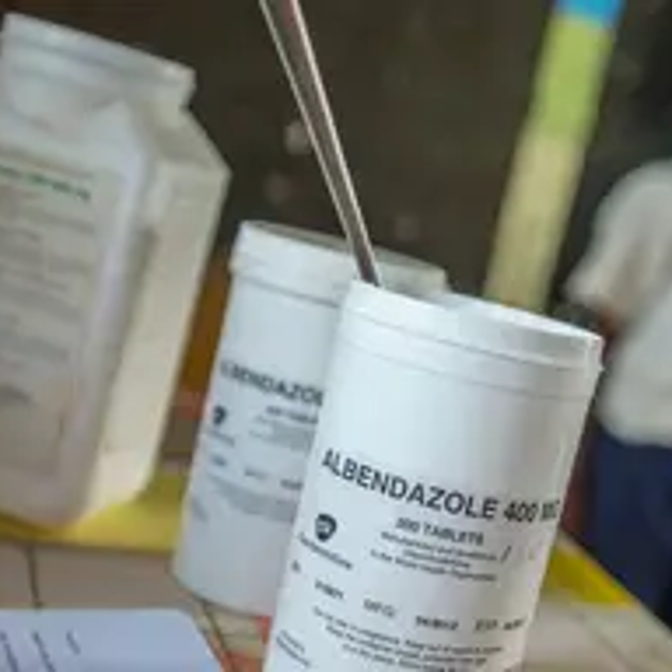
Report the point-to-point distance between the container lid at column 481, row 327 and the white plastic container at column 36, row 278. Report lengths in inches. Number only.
9.0
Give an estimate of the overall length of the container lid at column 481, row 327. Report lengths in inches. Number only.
3.1
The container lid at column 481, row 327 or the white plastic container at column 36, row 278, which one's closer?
container lid
